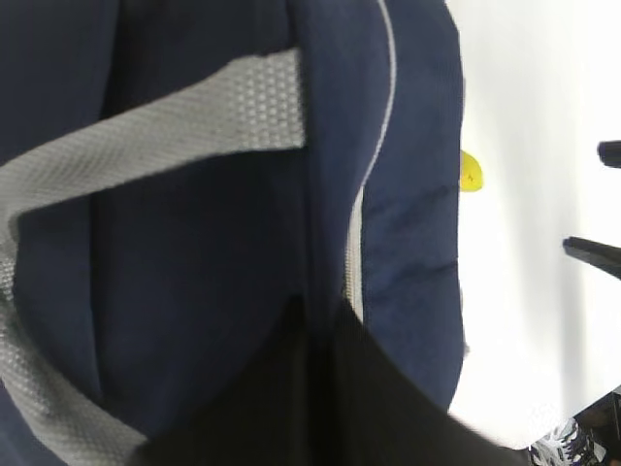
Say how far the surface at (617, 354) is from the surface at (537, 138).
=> 31.9 centimeters
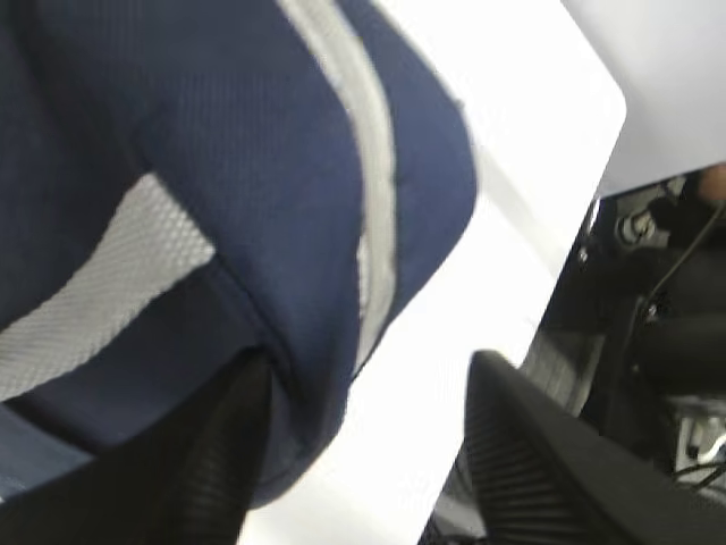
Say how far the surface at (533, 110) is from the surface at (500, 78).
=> 5.0 centimeters
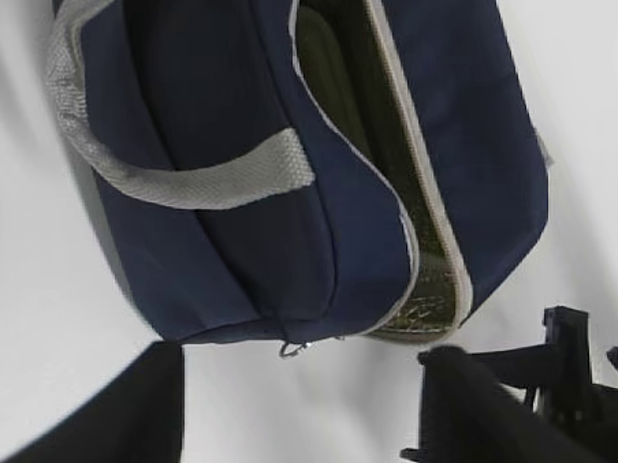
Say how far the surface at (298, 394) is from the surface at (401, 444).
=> 9.0 centimeters
